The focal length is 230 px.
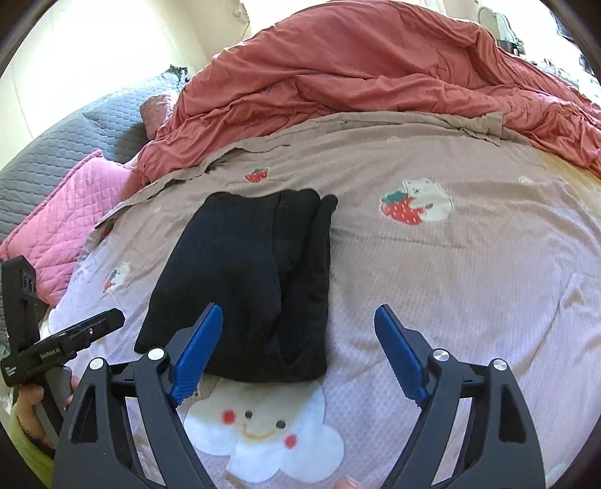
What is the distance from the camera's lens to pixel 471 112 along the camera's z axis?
327 mm

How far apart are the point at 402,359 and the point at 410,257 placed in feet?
0.52

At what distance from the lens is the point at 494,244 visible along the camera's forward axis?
0.591ft

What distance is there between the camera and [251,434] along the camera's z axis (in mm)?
138

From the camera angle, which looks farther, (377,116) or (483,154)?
(377,116)

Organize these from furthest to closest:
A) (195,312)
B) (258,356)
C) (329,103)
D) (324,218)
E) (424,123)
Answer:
(329,103) > (424,123) > (324,218) > (195,312) > (258,356)

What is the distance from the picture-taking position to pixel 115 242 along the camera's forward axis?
497 millimetres

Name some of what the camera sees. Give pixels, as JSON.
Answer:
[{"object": "grey cushion", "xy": [75, 143]}]

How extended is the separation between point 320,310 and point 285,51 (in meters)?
0.59

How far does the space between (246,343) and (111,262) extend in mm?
513

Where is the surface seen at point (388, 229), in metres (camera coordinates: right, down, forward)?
(0.102, -0.021, 0.246)

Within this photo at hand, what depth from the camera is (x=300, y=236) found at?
0.22 metres

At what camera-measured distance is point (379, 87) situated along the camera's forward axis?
1.325 feet

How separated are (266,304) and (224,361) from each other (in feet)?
0.19

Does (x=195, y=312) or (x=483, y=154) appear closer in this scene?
(x=195, y=312)

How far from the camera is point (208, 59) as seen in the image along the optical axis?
1938mm

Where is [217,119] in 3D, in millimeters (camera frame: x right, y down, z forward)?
(-233, -366, 557)

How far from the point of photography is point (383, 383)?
0.461ft
